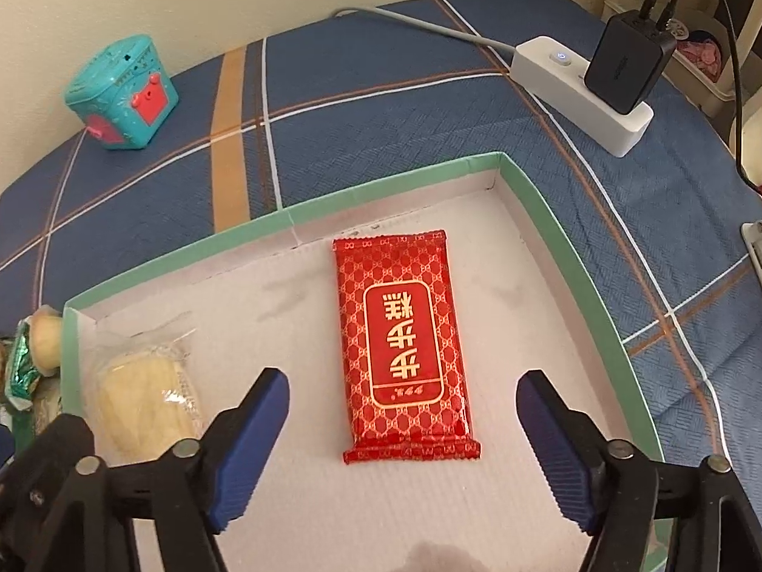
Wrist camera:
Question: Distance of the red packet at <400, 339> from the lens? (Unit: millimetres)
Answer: 169

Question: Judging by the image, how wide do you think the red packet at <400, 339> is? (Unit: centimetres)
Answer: 5.4

